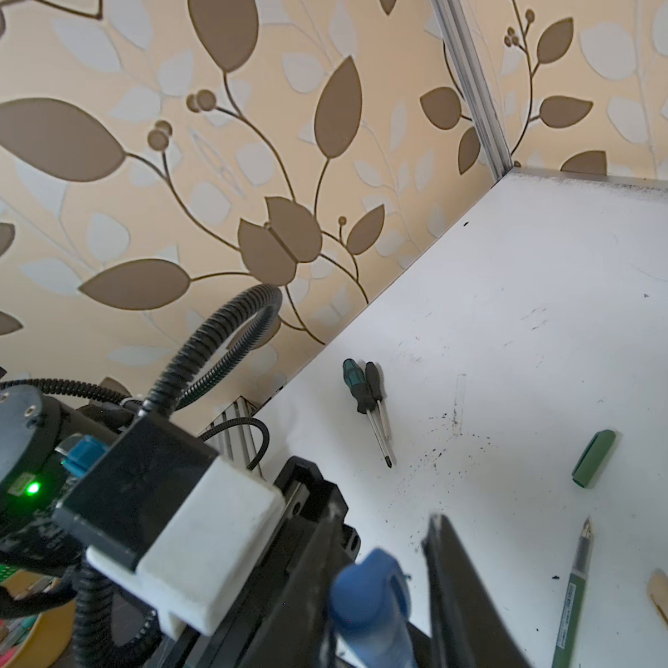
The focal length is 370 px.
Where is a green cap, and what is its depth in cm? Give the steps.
Position in the image: (602, 441)
Edges: (577, 484), (609, 429)
Span in the image = sqrt((609 - 577)^2 + (484 - 429)^2) = 64 px
Actual span ≈ 5.9 cm
Depth = focal length * actual span / span in the image = 370 * 5.9 / 64 = 34.1 cm
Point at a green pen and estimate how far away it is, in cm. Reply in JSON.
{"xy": [579, 574], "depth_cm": 30.9}
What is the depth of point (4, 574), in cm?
15.5
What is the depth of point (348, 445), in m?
0.537
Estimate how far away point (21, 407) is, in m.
0.152
